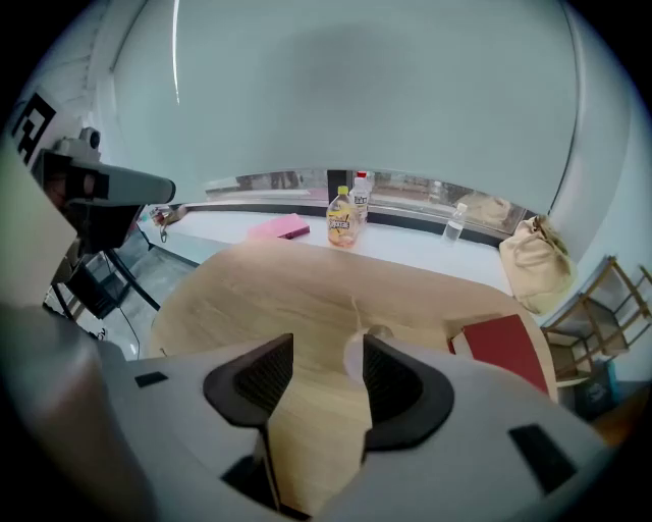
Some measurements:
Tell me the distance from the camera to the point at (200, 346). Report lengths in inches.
8.8
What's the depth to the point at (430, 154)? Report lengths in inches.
14.1
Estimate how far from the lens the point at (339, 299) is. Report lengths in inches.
11.9
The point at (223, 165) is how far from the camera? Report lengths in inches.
23.4
